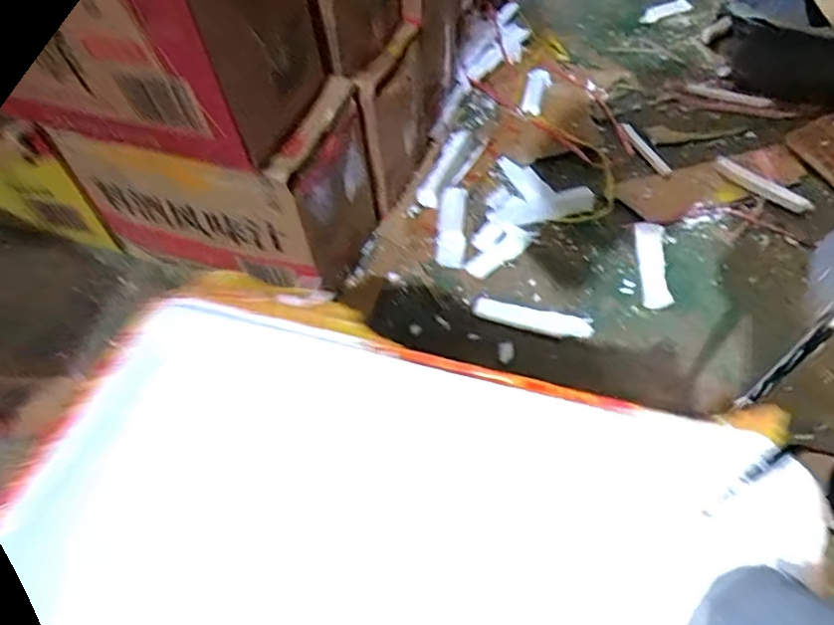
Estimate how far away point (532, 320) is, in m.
0.75
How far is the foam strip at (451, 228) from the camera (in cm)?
83.0
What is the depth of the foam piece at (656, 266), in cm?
79.8
